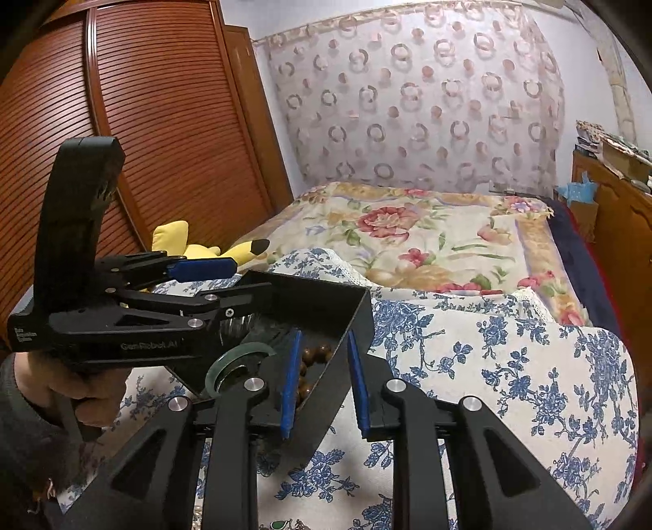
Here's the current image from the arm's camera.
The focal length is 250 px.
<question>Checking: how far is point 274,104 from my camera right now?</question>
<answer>Point 274,104 sits about 1.827 m away.</answer>
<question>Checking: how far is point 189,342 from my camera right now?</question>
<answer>Point 189,342 sits about 0.097 m away.</answer>
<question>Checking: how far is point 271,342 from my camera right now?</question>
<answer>Point 271,342 sits about 0.234 m away.</answer>
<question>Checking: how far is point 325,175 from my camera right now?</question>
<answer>Point 325,175 sits about 2.118 m away.</answer>
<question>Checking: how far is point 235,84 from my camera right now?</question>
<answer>Point 235,84 sits about 0.940 m away.</answer>
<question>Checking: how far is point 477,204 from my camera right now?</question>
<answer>Point 477,204 sits about 0.968 m away.</answer>
